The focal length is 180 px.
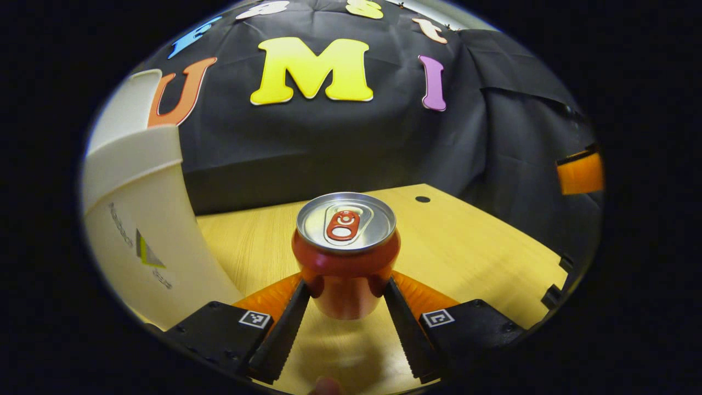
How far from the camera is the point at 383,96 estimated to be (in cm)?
44.5

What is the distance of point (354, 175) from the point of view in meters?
0.55

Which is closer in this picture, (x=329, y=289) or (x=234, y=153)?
(x=329, y=289)

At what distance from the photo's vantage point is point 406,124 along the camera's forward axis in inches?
20.56

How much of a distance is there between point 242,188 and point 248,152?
4.83 inches

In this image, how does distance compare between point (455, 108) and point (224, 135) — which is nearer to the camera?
point (224, 135)

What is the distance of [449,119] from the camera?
0.56 meters

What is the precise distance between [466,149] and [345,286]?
0.81 meters

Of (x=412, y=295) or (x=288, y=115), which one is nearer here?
(x=412, y=295)

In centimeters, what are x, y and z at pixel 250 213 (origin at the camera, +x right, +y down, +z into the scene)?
(-30.3, 3.8, 47.2)

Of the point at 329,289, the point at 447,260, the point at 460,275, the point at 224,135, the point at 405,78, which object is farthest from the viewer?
the point at 405,78

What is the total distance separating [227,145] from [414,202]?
23.24 inches

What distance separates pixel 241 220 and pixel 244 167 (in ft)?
0.56

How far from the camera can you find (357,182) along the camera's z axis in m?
0.56

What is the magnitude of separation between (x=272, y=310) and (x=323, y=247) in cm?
5.8

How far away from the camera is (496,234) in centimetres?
36.3

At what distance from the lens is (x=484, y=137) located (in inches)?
22.67

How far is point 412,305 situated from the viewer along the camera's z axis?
8.2cm

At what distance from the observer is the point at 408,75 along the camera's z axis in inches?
17.00

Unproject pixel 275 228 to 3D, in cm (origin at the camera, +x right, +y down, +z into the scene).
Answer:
(-18.7, 7.5, 40.6)

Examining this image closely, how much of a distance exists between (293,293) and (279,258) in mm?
241

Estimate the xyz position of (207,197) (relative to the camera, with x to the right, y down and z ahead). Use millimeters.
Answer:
(-434, -17, 402)

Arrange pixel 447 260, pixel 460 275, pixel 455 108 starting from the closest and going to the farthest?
pixel 460 275 < pixel 447 260 < pixel 455 108
